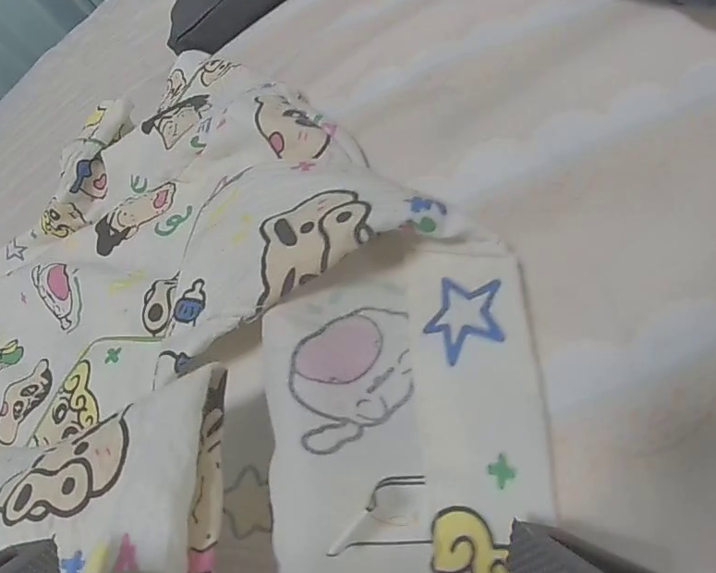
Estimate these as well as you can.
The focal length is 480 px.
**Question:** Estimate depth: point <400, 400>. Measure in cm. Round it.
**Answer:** 13 centimetres.

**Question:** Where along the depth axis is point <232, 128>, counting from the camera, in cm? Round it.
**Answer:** 20 centimetres.

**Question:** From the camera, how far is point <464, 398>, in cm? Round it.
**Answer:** 12 centimetres.

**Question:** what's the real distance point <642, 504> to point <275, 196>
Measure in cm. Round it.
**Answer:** 14 centimetres.

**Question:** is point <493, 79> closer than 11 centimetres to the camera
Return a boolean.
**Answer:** False

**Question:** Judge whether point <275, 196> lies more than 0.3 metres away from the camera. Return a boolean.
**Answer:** False

